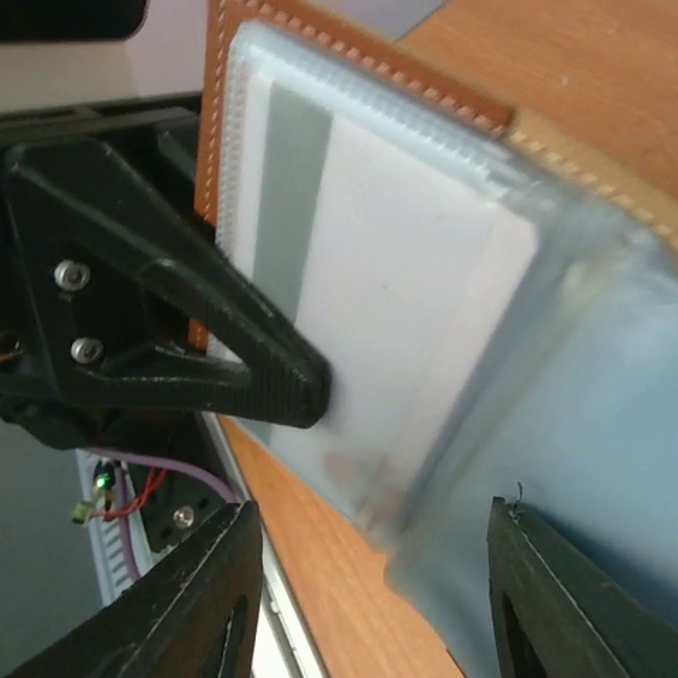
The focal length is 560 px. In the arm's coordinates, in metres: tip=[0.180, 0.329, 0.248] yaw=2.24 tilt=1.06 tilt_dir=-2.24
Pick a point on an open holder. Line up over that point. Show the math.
Open holder: pixel (658, 424)
Spot straight below the gripper: (416, 555)
Error right in the image ≈ 0.046 m
Error up in the image ≈ 0.006 m
Image right, in the arm's axes = (cos(yaw), sin(yaw)) = (cos(2.24), sin(2.24)) = (-0.620, 0.784)
Image up, in the arm's axes = (-sin(yaw), cos(yaw)) = (-0.784, -0.620)
Move = error right × image right + error up × image up = 0.046 × (-0.620, 0.784) + 0.006 × (-0.784, -0.620) = (-0.033, 0.032) m
New position = tip + move = (0.180, 0.329) + (-0.033, 0.032) = (0.147, 0.361) m
Length of the move = √((-0.033)² + 0.032²) = 0.046 m
Lined up before moving (within 0.02 m)? 0.046 ≥ 0.02, so no
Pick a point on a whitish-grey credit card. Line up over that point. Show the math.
Whitish-grey credit card: pixel (376, 297)
Spot straight below the gripper: (416, 555)
Error right in the image ≈ 0.009 m, after correcting for the viewing angle (in raw pixels, the point is left of the landing spot)
Error up in the image ≈ 0.031 m
Image right, in the arm's axes = (cos(yaw), sin(yaw)) = (cos(2.24), sin(2.24)) = (-0.620, 0.784)
Image up, in the arm's axes = (-sin(yaw), cos(yaw)) = (-0.784, -0.620)
Move = error right × image right + error up × image up = 0.009 × (-0.620, 0.784) + 0.031 × (-0.784, -0.620) = (-0.030, -0.012) m
New position = tip + move = (0.180, 0.329) + (-0.030, -0.012) = (0.150, 0.317) m
Length of the move = √((-0.030)² + (-0.012)²) = 0.032 m
Lined up before moving (within 0.02 m)? 0.032 ≥ 0.02, so no
